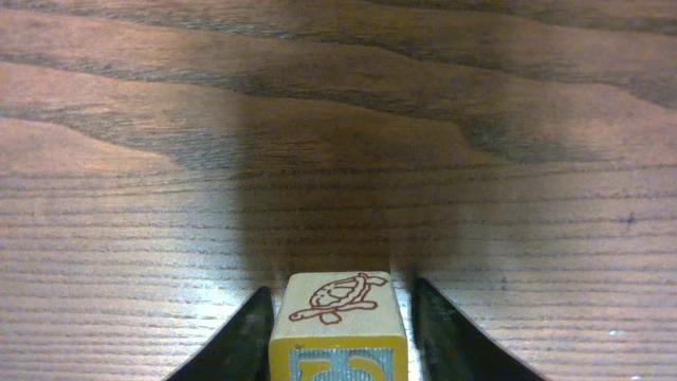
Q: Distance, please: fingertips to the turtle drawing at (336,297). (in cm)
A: 1
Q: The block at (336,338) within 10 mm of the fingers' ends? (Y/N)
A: N.
